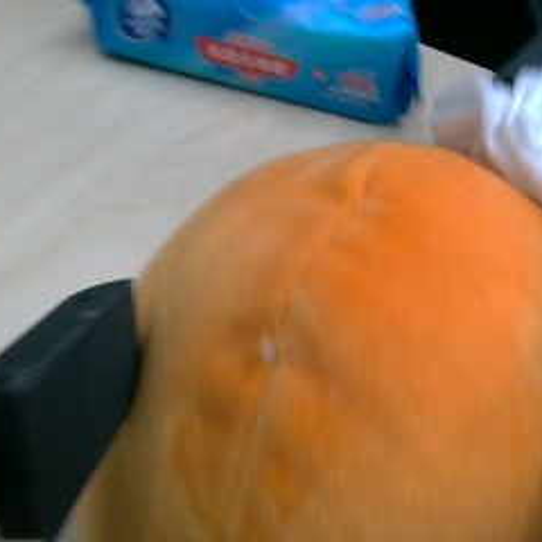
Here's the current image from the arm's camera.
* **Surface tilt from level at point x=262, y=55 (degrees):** 86 deg
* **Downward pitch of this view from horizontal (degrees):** 48 deg
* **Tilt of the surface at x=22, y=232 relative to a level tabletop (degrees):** 0 deg
